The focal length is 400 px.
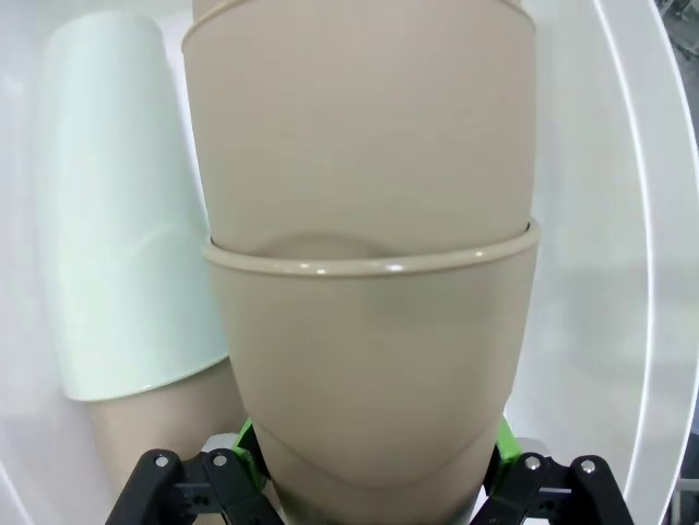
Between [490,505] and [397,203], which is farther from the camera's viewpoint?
[490,505]

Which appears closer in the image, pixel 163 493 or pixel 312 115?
pixel 312 115

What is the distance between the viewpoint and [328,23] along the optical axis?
45 millimetres

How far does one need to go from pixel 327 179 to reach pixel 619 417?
280 mm

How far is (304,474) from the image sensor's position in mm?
82

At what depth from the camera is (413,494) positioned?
8.1cm

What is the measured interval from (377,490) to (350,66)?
0.083 metres

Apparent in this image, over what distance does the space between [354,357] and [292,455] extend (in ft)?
0.112

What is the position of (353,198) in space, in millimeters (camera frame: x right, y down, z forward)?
(1, -12, 57)

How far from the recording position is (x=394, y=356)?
6.3 cm

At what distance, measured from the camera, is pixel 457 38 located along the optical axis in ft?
0.151

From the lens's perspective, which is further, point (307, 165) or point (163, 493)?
point (163, 493)

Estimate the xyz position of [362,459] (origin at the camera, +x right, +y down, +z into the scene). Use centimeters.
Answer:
(0.3, 3.7, 7.5)

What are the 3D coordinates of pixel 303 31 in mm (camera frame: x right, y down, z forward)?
(-6, -34, 46)

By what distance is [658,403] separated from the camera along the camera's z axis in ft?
0.683

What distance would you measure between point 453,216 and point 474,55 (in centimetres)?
2.5

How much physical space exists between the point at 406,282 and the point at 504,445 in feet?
0.234

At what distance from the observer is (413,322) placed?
61mm

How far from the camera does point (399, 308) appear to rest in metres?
0.060

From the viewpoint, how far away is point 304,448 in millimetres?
77
